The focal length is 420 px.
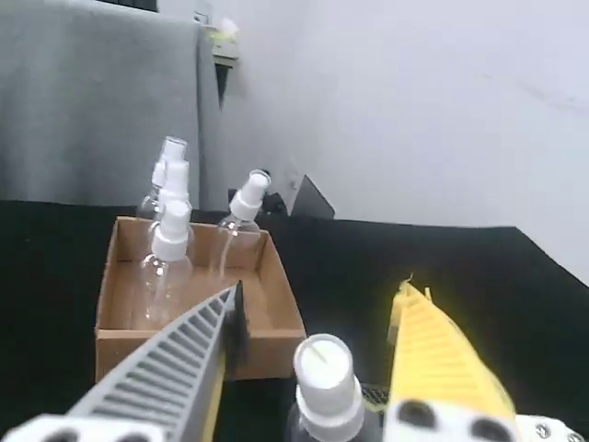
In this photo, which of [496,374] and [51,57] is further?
[51,57]

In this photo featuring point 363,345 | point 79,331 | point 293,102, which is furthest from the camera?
point 293,102

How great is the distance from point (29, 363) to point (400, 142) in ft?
3.437

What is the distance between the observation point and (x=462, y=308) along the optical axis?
1.750ft

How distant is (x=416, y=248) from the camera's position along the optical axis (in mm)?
648

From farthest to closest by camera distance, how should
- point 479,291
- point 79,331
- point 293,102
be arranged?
point 293,102 → point 479,291 → point 79,331

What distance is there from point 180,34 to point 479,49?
68.1cm

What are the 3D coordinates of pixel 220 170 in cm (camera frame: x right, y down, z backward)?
(-12.6, -8.9, -82.0)

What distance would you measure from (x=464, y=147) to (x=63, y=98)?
0.839 metres

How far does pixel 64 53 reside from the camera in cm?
60.6

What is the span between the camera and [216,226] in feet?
1.466

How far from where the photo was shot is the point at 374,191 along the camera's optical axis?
126.6cm

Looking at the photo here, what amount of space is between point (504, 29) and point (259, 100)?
124.1cm

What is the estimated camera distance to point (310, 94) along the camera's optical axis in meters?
1.603

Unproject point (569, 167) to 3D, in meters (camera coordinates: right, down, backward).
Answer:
(0.534, -0.092, -0.787)

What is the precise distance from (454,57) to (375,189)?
40.9cm

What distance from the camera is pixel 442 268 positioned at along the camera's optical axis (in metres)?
0.612

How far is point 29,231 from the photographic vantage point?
0.463 metres

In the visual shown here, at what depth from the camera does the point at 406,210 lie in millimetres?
1144

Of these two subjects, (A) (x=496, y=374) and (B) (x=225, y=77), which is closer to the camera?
(A) (x=496, y=374)

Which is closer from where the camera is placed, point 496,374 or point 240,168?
point 496,374

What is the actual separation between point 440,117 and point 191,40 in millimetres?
655

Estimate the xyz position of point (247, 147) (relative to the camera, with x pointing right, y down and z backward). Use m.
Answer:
(-0.189, -0.346, -2.113)
